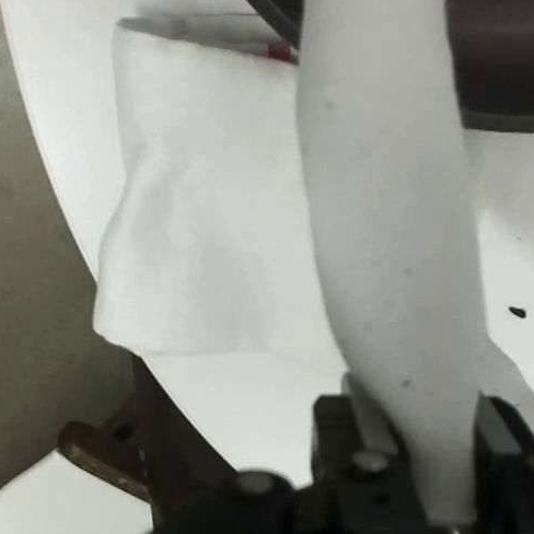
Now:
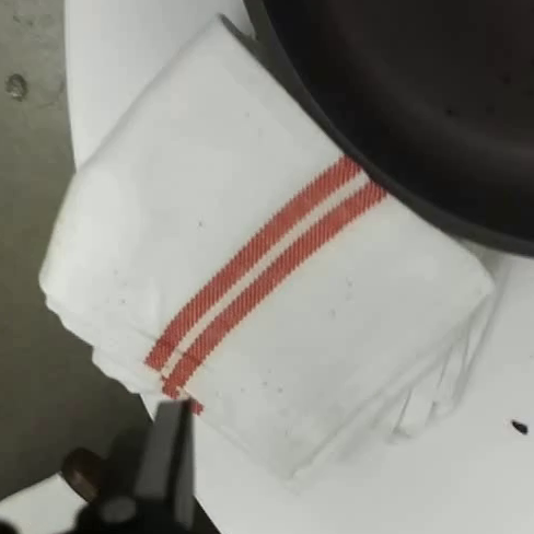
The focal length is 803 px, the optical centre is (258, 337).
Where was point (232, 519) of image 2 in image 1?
[247, 452]
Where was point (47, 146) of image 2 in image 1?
out of view
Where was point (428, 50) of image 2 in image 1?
out of view
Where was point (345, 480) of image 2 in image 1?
hidden
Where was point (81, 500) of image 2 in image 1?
[83, 473]
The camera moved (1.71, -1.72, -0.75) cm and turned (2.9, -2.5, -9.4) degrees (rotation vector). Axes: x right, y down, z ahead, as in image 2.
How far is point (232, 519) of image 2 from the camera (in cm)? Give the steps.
Same point in image 1: (247, 452)
Lens distortion: small
Corrected for the turn = (247, 452) rotated by (-2.9, 2.5, 9.4) degrees = (260, 493)
Shift in x = 260 - 232 = 28 px
Pixels from centre = 260 - 258 = 2 px
Depth = (focal length * move right - pixels from centre * move ahead) / shift = (803 * 1.71 - 2 * (-0.75)) / 28 = (1373.13 - (-1.5)) / 28 = 1374.63 / 28 = 49.1 cm
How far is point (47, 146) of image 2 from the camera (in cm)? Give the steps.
Same point in image 1: out of view, so can't triangulate
Estimated depth ≈ 113.4 cm
